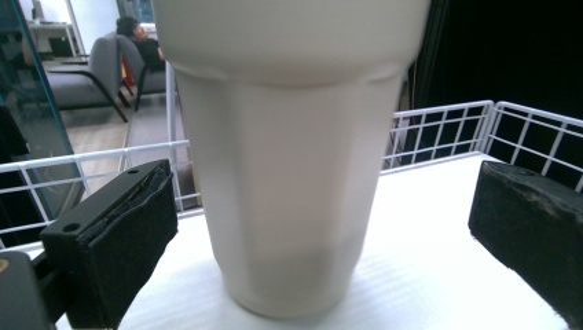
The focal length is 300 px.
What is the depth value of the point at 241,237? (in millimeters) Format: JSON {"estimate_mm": 111}
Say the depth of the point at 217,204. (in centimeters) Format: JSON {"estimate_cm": 11.0}
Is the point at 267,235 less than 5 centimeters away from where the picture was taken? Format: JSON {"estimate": false}
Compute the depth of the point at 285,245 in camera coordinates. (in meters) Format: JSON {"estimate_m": 0.109}
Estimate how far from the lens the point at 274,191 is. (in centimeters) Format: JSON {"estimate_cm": 9.8}
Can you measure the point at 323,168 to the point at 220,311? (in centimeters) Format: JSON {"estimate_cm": 9.0}
